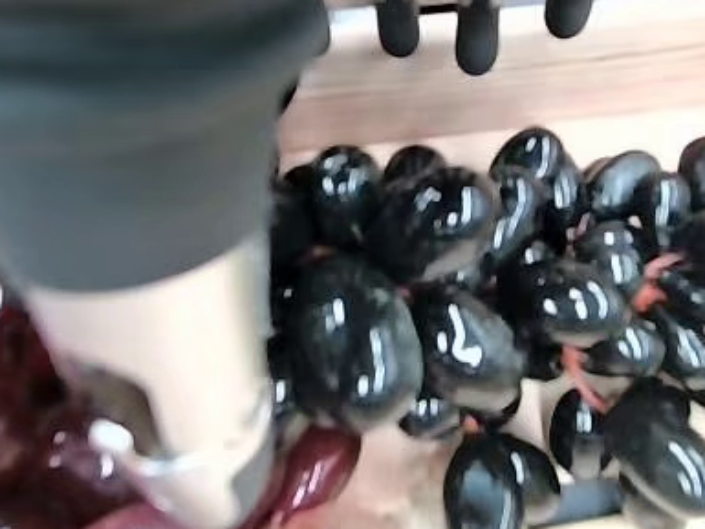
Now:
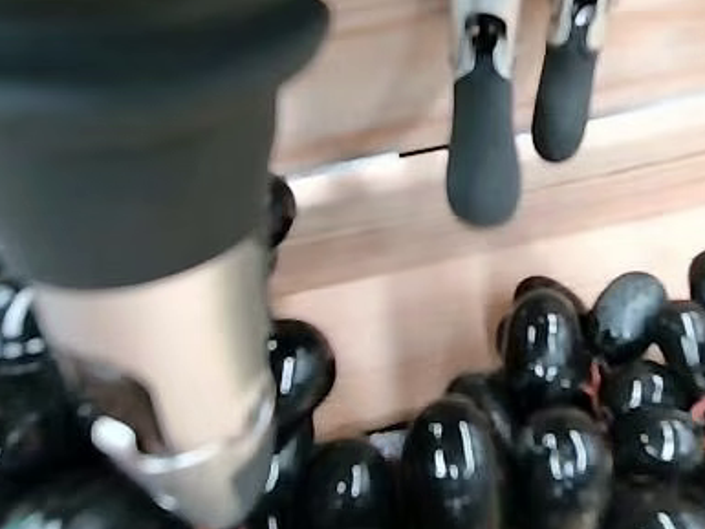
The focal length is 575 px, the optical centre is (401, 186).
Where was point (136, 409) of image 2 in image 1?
on the gripper
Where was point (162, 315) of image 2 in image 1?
on the gripper
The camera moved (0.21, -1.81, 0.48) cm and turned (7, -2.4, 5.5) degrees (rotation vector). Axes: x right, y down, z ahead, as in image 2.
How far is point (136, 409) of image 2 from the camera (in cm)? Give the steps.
Match in image 1: it moves with the camera, so can't triangulate
Depth by eye ≈ 7.2 cm
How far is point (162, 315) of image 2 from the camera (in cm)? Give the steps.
Match in image 1: it moves with the camera, so can't triangulate
Depth by eye ≈ 6.5 cm
